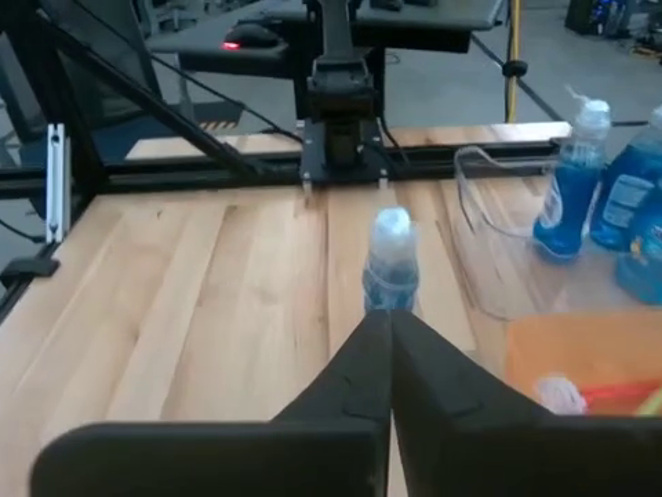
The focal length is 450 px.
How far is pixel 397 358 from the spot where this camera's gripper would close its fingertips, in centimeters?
2.7

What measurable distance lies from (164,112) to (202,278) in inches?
9.28

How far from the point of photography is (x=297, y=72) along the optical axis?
3.247 feet

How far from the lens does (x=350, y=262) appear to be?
510 millimetres

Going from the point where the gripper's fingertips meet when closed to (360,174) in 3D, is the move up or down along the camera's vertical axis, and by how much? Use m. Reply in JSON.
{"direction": "up", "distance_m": 0.122}

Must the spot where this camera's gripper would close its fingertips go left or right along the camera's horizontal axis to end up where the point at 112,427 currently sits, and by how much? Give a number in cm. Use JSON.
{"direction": "left", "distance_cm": 3.2}

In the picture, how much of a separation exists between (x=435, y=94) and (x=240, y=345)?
9.951 ft

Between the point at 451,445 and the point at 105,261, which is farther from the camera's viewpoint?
the point at 105,261

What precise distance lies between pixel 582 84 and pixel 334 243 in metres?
3.475

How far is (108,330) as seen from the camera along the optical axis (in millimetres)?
447

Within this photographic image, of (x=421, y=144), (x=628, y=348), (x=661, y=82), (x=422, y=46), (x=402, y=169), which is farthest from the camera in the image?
(x=661, y=82)

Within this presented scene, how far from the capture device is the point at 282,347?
0.419m

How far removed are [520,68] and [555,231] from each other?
787 millimetres

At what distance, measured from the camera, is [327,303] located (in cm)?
46.2

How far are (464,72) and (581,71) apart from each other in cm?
94.9

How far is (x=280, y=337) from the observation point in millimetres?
428

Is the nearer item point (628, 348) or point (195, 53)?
point (628, 348)

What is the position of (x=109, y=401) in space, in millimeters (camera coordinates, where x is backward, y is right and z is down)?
(-384, -187, 129)

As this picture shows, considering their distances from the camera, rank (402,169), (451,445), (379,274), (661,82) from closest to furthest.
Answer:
(451,445) → (379,274) → (402,169) → (661,82)

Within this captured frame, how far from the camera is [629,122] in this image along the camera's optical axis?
2694mm

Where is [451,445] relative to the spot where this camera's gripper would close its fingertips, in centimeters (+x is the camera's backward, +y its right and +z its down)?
(4.9, 0.2, 0.7)

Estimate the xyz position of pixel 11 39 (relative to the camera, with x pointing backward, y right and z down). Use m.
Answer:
(-0.519, -0.361, -0.237)

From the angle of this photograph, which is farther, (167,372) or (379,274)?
(167,372)

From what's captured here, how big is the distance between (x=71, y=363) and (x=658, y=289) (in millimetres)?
560

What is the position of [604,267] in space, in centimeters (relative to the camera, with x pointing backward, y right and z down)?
(-47.8, 30.0, 2.0)

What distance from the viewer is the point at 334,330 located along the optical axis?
17.03 inches

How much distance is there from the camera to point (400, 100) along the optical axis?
304.3 cm
